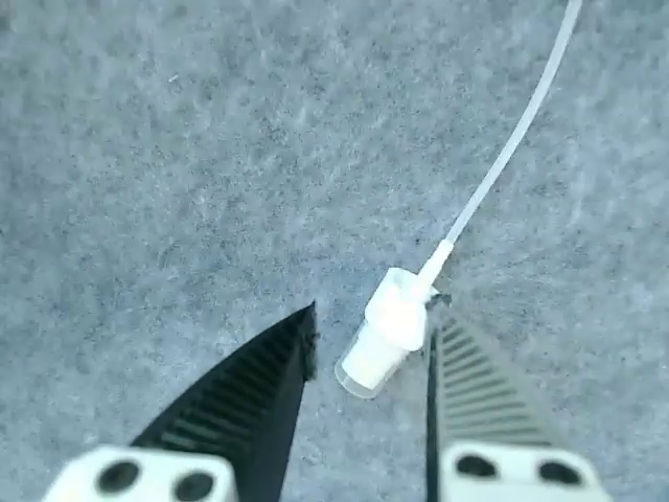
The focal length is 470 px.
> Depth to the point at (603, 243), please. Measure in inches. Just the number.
5.8
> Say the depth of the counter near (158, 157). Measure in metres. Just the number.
0.150
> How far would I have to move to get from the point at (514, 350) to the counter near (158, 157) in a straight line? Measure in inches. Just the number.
5.4
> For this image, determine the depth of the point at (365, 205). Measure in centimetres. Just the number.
15.0
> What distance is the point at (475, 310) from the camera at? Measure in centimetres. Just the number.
16.1
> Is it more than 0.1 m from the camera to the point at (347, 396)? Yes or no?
yes
